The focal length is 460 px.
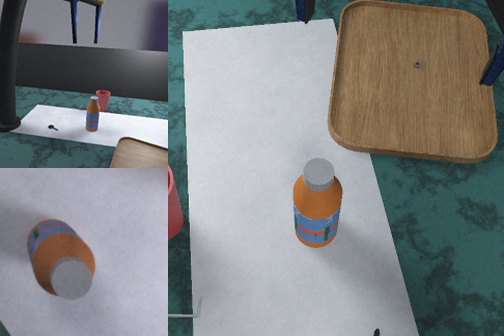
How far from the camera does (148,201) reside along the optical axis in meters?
0.483

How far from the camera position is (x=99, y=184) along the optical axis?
470mm

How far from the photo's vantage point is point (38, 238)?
40.7 cm

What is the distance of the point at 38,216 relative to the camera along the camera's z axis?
0.466 m

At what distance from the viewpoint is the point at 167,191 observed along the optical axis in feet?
1.588

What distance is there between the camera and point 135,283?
0.499 m

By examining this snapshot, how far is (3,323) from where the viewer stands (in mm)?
484
